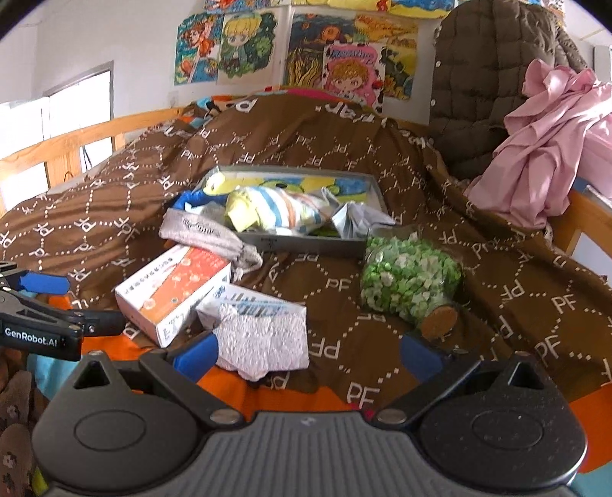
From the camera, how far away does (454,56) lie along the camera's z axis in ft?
1.945

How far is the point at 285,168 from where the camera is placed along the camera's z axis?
60.2 cm

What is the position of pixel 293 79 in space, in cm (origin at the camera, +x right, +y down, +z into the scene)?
(-6.7, -79.0, 101.3)

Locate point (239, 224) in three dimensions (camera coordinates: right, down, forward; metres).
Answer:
(-0.100, -0.059, 0.396)

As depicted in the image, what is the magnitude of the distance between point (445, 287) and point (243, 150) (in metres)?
0.556

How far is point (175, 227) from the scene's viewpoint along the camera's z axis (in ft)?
1.059

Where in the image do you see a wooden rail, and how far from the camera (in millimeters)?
(91, 134), 556 millimeters

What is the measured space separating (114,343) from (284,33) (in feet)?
4.141

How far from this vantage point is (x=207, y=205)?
17.48 inches

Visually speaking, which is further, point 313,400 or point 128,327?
point 128,327

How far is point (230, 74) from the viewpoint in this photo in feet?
3.387

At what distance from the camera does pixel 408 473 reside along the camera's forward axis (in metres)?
0.038

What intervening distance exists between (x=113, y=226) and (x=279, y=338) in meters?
0.368

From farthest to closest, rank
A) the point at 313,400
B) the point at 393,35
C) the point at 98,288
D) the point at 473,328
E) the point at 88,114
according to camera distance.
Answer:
1. the point at 88,114
2. the point at 393,35
3. the point at 98,288
4. the point at 473,328
5. the point at 313,400

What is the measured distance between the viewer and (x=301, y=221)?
1.433ft

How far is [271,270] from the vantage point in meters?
0.388

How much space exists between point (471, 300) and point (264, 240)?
296 millimetres

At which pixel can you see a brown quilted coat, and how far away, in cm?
(493,88), 52.3 cm

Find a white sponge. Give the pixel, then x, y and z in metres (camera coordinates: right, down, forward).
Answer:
(264,343), at (-0.043, 0.074, 0.260)

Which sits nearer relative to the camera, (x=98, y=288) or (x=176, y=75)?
(x=98, y=288)
